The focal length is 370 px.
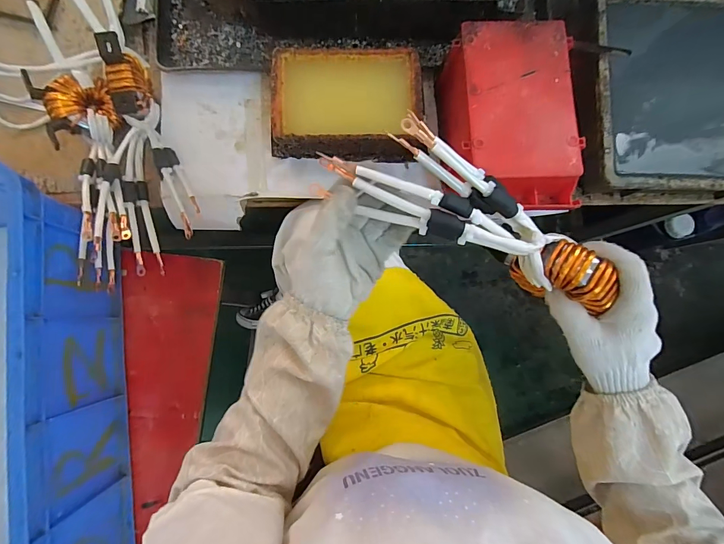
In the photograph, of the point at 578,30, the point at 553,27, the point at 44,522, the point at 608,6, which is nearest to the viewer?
the point at 44,522

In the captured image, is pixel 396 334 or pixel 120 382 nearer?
pixel 396 334

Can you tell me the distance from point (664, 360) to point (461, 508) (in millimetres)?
1609

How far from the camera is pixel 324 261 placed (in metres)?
0.325

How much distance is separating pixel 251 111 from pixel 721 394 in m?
1.687

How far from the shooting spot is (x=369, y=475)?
277 mm

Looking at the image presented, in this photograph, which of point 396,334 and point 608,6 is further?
point 608,6

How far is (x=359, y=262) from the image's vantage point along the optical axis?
36.3 centimetres

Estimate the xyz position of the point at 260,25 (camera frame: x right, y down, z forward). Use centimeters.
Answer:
(-15.6, -37.8, 56.9)

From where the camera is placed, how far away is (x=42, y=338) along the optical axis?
0.435m

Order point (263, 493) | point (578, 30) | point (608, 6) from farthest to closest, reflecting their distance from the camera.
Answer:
point (578, 30), point (608, 6), point (263, 493)

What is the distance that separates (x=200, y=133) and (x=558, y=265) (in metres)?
0.512

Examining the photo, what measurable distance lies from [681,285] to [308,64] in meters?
1.535

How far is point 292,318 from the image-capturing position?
336mm

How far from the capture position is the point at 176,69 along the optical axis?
55.6 centimetres

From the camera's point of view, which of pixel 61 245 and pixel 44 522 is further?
pixel 61 245

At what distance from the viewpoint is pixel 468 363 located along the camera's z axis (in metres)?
0.487

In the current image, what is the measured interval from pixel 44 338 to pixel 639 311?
62.9 centimetres

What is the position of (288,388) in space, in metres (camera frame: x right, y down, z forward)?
(-0.068, 0.108, 0.343)

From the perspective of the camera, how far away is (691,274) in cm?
133.9

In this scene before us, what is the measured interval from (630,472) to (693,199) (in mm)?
506

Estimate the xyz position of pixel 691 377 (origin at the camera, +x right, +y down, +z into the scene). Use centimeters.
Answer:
(117.0, 37.2, 131.3)

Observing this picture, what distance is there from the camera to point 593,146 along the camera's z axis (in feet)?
1.711
